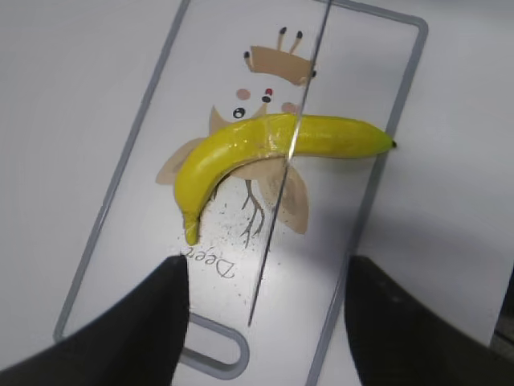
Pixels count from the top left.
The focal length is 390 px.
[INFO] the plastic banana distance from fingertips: 0.190 meters
